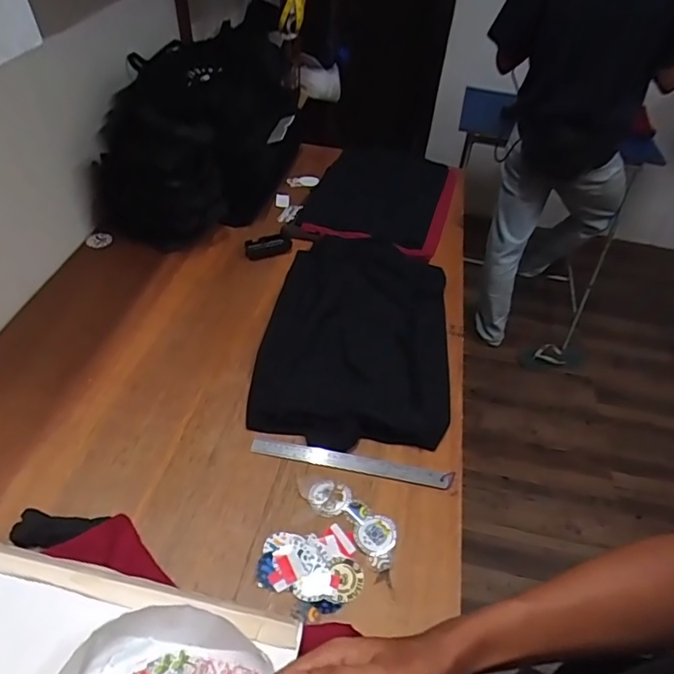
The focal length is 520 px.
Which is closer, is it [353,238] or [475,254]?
[353,238]

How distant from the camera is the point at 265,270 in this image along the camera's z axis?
3.853 feet

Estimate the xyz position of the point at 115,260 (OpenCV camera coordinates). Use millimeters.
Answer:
(-509, -175, 1191)

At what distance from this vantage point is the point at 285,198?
1404 mm

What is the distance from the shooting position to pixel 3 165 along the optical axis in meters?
1.03

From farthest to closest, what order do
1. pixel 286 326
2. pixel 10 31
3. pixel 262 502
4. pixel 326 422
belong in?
pixel 286 326 > pixel 326 422 > pixel 262 502 > pixel 10 31

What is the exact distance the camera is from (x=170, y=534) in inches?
28.89

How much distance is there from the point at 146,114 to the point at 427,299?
69.0 centimetres

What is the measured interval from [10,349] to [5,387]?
11.0 cm

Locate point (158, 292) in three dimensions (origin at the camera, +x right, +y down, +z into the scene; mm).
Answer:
(-383, -94, 1108)

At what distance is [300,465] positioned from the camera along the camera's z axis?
83.6 centimetres

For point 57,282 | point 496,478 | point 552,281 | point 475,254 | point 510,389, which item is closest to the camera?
point 57,282

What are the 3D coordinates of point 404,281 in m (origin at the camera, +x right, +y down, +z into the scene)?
(0.153, -0.126, 1.177)

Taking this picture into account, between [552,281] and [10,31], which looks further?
[552,281]

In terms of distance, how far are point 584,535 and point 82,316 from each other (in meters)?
1.59

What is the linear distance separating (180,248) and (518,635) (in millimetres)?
1084

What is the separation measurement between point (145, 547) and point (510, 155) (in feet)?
5.35

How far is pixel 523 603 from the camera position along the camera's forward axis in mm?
399

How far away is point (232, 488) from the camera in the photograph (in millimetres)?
795

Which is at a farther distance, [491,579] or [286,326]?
[491,579]

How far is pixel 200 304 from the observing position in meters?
1.09

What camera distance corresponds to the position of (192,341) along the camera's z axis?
100.5cm

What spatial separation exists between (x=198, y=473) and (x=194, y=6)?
1.40m
